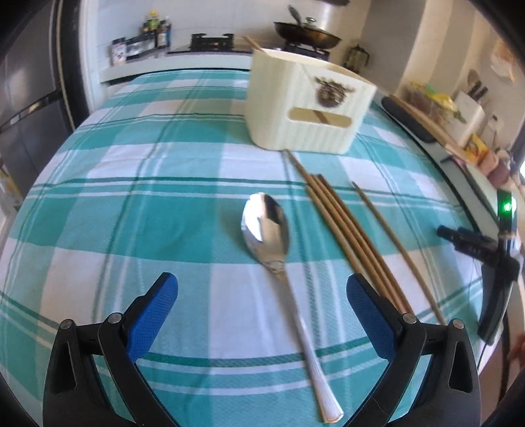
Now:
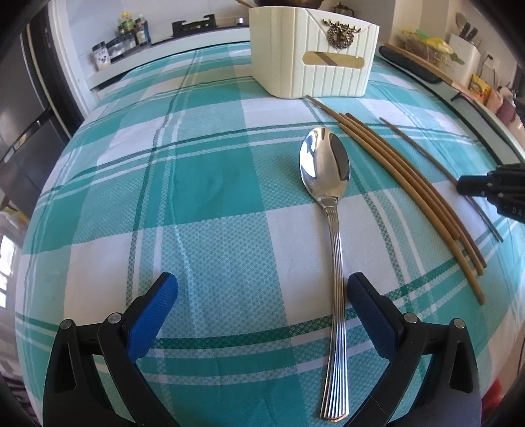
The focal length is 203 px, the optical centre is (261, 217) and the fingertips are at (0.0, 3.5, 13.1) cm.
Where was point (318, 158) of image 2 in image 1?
[263, 224]
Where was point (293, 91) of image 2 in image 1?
[274, 143]
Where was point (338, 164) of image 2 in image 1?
[281, 232]
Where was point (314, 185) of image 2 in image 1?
[258, 248]
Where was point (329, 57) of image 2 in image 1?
[316, 114]
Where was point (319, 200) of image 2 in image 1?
[264, 262]
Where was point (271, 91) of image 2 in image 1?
[255, 139]
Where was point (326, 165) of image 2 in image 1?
[271, 231]
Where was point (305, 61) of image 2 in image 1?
[290, 117]
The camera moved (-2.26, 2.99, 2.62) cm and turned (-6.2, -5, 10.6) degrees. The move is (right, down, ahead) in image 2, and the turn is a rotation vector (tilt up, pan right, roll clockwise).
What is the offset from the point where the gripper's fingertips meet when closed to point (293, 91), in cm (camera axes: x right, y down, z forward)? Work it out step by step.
In image 1: (274, 143)
Lens distortion: too large to triangulate
Depth ≈ 21.8 cm
Right of the camera ≈ 4.1 cm
Down from the camera ≈ -15.8 cm
From the fingertips = (right, down, depth) - fingertips = (4.1, -15.8, 21.8) - (0.0, 3.5, 13.1) = (4.1, -19.3, 8.7) cm
Between the fingers? no
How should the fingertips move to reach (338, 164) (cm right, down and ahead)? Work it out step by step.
In image 1: (281, 232)
Lens distortion: too large to triangulate
Depth ≈ 14.2 cm
Right of the camera ≈ 5.8 cm
Down from the camera ≈ -4.0 cm
From the fingertips = (right, down, depth) - fingertips = (5.8, -4.0, 14.2) - (0.0, 3.5, 13.1) = (5.8, -7.5, 1.1) cm
Between the fingers? no
